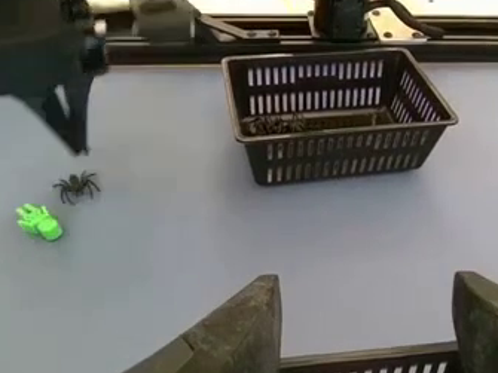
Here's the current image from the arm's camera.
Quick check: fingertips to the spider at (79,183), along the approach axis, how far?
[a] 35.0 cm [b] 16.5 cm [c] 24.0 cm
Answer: c
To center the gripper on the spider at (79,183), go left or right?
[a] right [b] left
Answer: b
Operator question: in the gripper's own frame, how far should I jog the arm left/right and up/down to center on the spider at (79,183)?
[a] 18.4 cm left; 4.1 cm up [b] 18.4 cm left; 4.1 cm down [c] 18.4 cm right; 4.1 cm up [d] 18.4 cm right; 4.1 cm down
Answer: b
